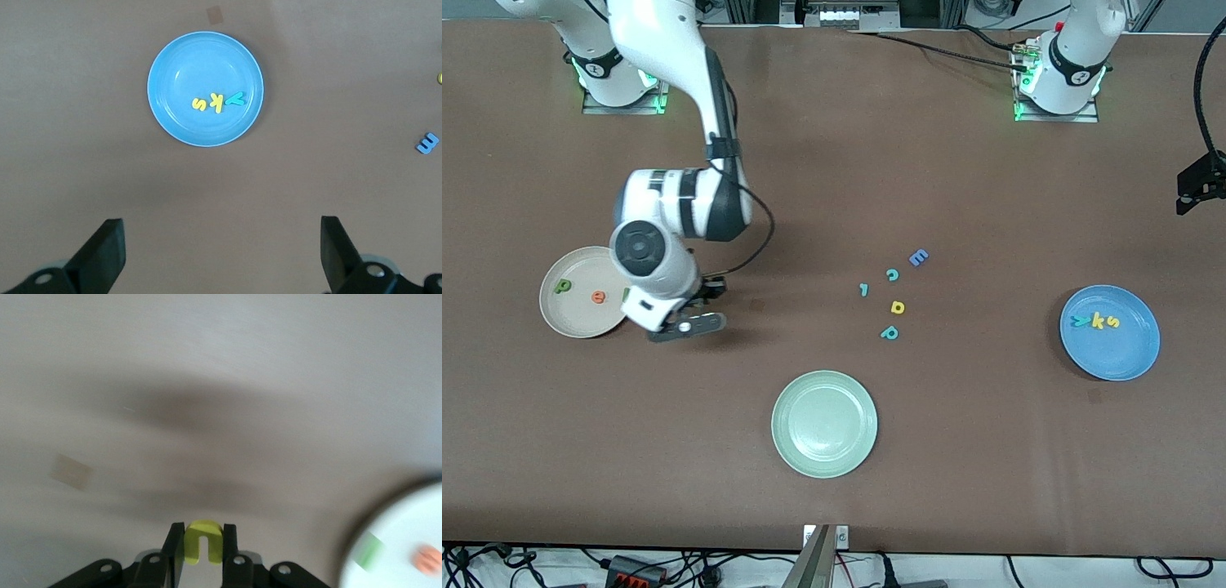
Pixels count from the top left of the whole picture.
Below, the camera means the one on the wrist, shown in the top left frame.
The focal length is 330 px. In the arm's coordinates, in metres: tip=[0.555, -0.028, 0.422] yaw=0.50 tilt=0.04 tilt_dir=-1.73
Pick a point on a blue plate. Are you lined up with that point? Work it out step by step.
Blue plate: pixel (193, 65)
Where the gripper would land: (245, 104)
Gap right in the image ~ -0.091 m
Gap up in the image ~ 0.071 m
Image right, in the arm's axes = (cos(yaw), sin(yaw)) = (cos(0.50), sin(0.50)) = (0.878, 0.479)
Image up, in the arm's axes = (-sin(yaw), cos(yaw)) = (-0.479, 0.878)
Move = gap right * image right + gap up * image up = -0.091 * (0.878, 0.479) + 0.071 * (-0.479, 0.878) = (-0.114, 0.019) m
Target = tip + move = (0.555, -0.028) + (-0.114, 0.019) = (0.441, -0.009) m
Distance to move = sqrt((-0.114)**2 + 0.019**2) = 0.116 m
Lined up (within 0.02 m)? 0.116 >= 0.02, so no
